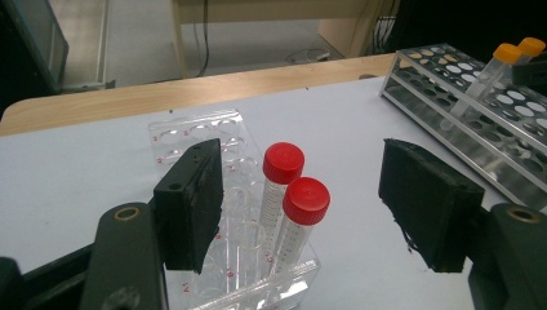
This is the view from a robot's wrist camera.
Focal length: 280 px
[request] Width of the red screw cap at (306, 200) please. (Unit: centimetres) Leave out the unit.
[reply] 2.0
[request] Out of the red screw cap at (306, 200) and the metal rack at (496, 136), which is closer in?
[reply] red screw cap
[request] I need the actual distance from the red screw cap at (306, 200) to the metal rack at (496, 136), not the on-screen one. (Unit: centimetres) Leave out the unit.
[reply] 29.2
